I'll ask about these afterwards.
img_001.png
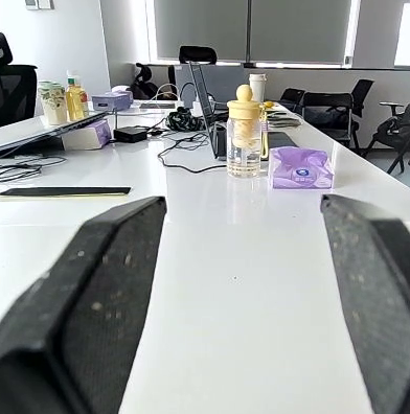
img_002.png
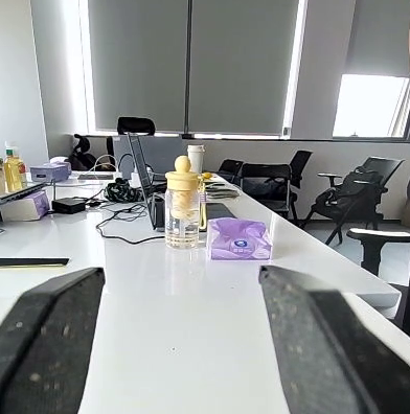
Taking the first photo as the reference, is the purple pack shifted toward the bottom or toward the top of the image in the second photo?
Toward the bottom
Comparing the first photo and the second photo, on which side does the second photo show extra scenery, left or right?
Right
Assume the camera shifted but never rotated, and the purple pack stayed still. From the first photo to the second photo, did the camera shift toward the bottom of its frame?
No
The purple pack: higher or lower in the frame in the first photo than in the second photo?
Higher
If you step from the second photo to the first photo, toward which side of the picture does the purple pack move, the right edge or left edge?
Right edge
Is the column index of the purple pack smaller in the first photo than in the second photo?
No
